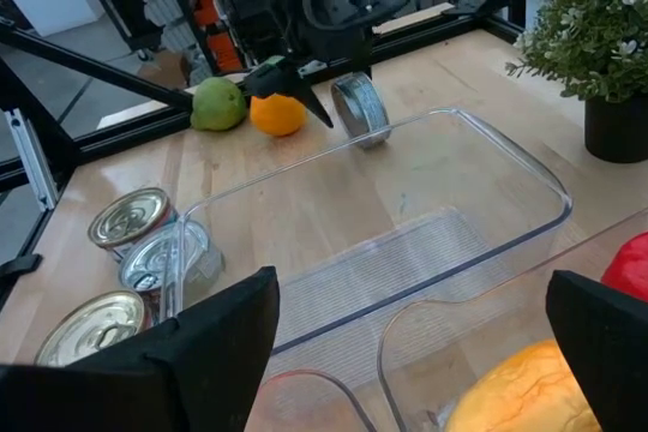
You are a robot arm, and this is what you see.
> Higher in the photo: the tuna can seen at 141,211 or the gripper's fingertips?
the tuna can seen at 141,211
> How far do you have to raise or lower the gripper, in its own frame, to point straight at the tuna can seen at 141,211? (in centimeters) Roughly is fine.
down: 8 centimeters
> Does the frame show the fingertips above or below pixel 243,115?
below
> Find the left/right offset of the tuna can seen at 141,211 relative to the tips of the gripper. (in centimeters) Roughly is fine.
left: 26 centimeters
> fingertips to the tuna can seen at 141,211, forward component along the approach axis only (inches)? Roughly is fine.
11 inches
